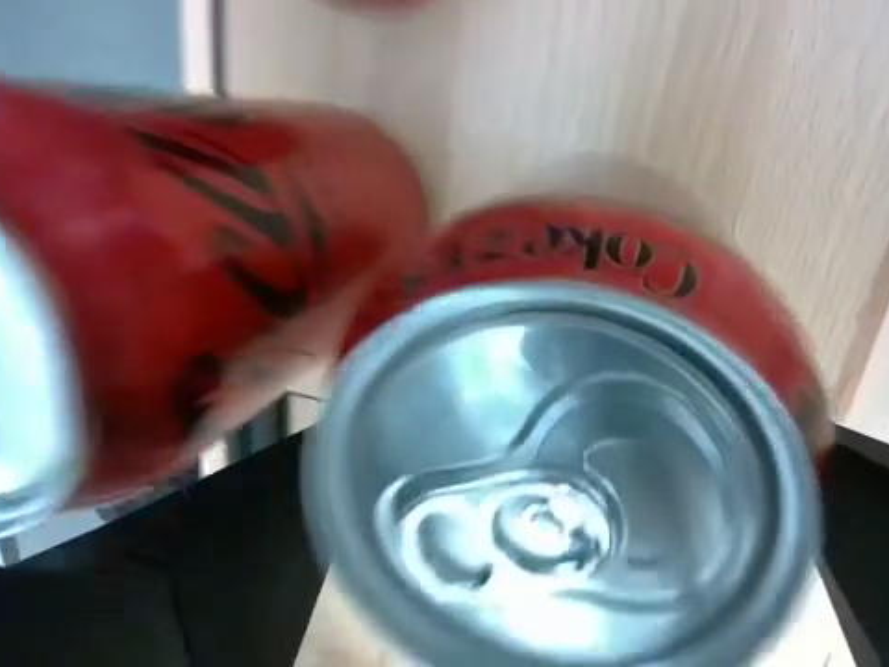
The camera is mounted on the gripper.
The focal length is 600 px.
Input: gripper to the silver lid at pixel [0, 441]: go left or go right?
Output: left
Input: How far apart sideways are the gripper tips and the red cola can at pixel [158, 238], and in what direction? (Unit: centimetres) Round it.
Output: left: 6 cm
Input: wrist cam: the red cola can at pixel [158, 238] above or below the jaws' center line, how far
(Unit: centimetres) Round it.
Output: up: 4 cm
